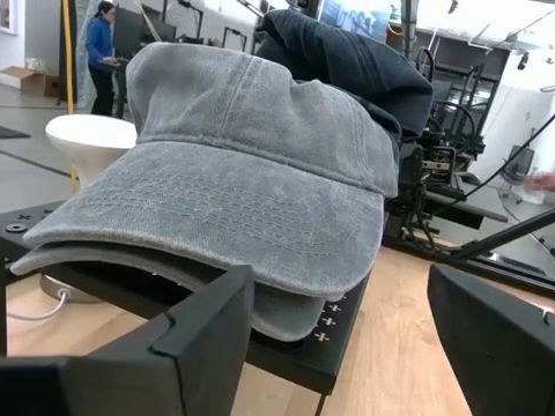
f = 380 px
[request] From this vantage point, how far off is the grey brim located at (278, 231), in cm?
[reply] 13.9
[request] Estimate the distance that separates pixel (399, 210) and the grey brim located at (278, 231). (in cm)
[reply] 65.6
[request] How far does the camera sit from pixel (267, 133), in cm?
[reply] 18.7
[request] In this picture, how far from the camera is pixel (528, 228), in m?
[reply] 0.655
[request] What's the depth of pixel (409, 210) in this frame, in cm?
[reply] 74.2
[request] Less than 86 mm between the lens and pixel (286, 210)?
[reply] nope
